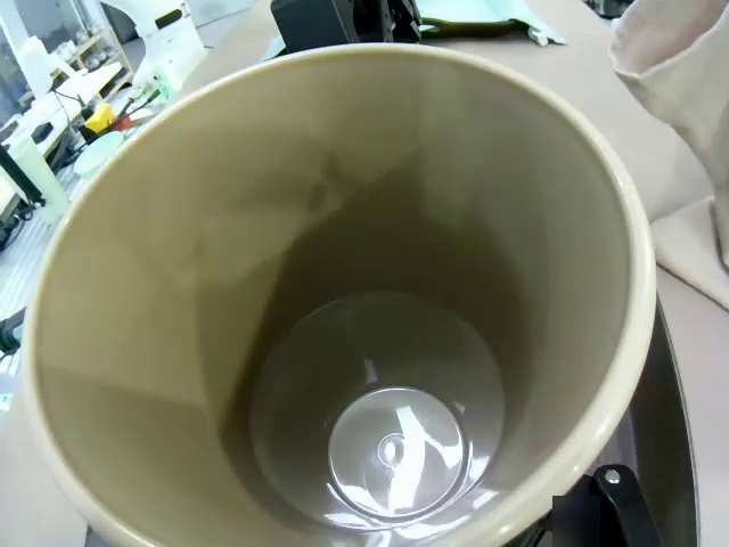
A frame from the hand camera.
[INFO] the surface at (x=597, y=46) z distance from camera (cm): 37.5
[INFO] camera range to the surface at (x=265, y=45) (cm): 49.5
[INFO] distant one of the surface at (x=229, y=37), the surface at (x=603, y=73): surface at (x=229, y=37)
